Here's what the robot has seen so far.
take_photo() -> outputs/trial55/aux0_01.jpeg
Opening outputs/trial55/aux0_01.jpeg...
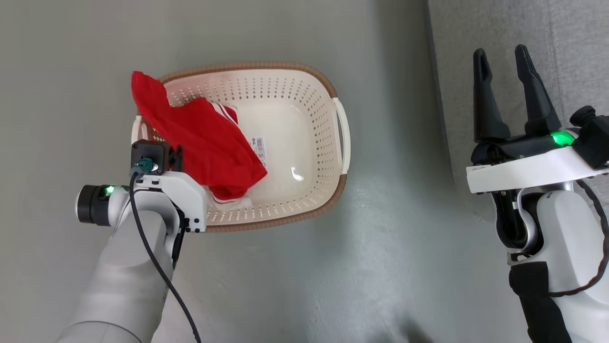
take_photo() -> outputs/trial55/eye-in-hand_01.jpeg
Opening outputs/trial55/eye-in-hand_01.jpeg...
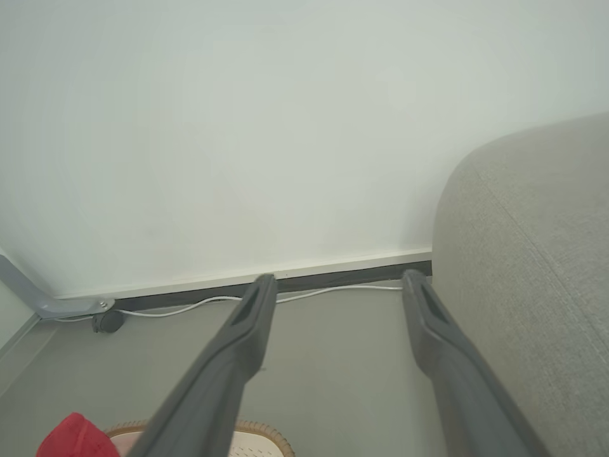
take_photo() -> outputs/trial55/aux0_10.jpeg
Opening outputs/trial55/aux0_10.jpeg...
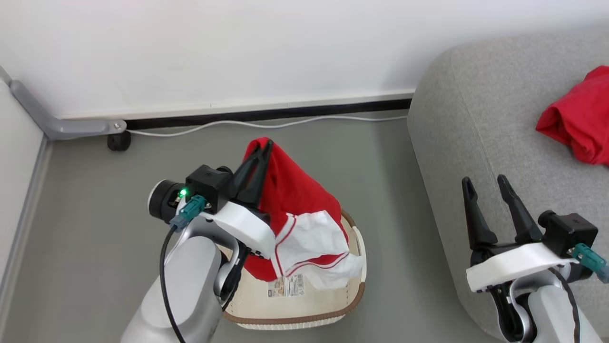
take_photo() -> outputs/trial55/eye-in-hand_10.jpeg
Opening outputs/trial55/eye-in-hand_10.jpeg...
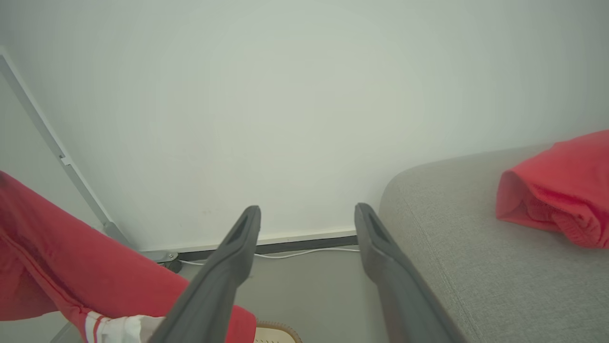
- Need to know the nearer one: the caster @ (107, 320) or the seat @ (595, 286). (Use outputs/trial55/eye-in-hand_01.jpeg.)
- The seat
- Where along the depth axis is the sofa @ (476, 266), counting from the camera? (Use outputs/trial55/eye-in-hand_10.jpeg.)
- About 26.1 centimetres
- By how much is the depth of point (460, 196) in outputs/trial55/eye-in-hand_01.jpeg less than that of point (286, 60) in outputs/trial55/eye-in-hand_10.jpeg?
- 23.6 centimetres
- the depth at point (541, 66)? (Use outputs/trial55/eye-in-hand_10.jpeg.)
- About 51.8 centimetres
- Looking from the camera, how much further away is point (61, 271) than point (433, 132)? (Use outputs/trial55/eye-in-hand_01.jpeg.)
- About 29.4 centimetres
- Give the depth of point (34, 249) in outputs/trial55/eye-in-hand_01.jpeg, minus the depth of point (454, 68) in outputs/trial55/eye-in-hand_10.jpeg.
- 22.7 centimetres
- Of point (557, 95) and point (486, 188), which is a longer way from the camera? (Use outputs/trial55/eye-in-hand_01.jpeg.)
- Point (557, 95)
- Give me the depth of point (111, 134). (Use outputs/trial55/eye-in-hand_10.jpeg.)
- About 70.8 centimetres
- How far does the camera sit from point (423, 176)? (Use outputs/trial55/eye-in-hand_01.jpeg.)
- About 55.9 centimetres
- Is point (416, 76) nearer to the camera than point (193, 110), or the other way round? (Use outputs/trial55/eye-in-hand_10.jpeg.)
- Point (416, 76)
